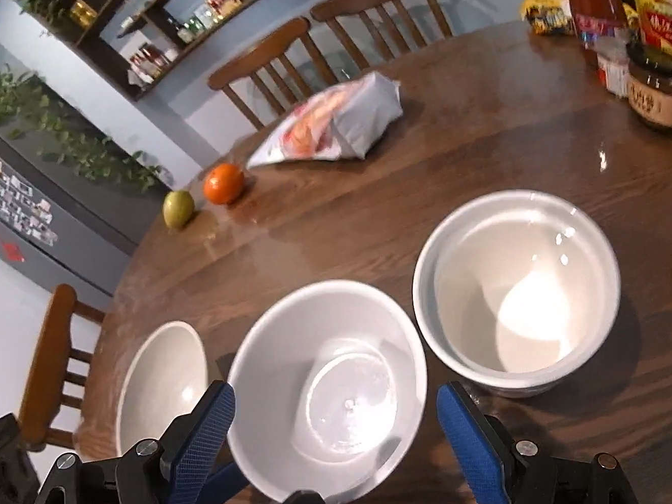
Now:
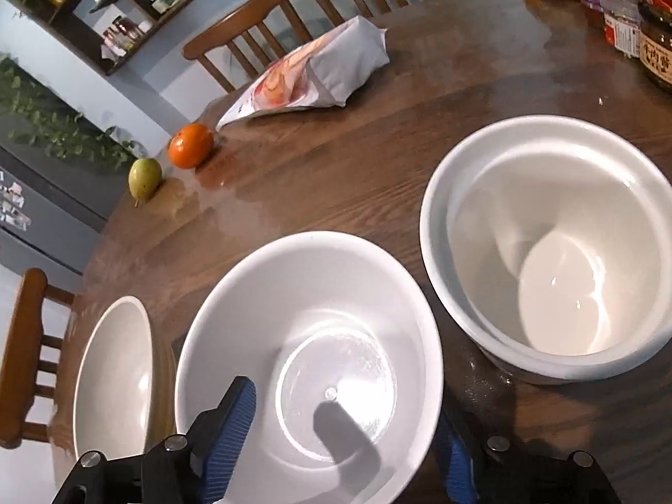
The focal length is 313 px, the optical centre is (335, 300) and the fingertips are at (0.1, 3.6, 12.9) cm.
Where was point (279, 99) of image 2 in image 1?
[306, 149]
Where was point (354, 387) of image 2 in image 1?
[367, 399]
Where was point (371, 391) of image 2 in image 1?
[380, 401]
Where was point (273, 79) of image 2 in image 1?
[300, 130]
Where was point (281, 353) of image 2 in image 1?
[309, 374]
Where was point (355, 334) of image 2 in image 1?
[369, 358]
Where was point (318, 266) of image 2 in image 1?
[340, 306]
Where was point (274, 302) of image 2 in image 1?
[304, 334]
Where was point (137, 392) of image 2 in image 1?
[179, 403]
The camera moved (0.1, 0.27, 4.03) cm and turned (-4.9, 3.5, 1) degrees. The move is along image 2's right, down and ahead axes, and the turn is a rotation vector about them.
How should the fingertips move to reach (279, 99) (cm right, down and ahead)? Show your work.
In image 1: (306, 149)
Lens distortion: too large to triangulate
Depth ≈ 24.0 cm
Right of the camera ≈ -5.2 cm
Down from the camera ≈ -18.4 cm
Offset = (right, down, depth) − fingertips = (-5.2, -18.4, 24.0) − (0.1, 3.6, 12.9) = (-5.3, -22.0, 11.1) cm
Between the fingers? no
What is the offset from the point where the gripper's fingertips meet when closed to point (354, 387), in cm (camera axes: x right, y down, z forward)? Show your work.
In image 1: (367, 399)
Lens distortion: too large to triangulate
Depth ≈ 13.2 cm
Right of the camera = (x − centre x) × depth ÷ focal length = (354 − 335) × 13.2 ÷ 313 = 0.8 cm
Down from the camera = (y − centre y) × depth ÷ focal length = (387 − 300) × 13.2 ÷ 313 = 3.7 cm
Offset = (right, down, depth) − fingertips = (0.8, 3.7, 13.2) − (0.1, 3.6, 12.9) = (0.7, 0.1, 0.3) cm
Between the fingers? yes
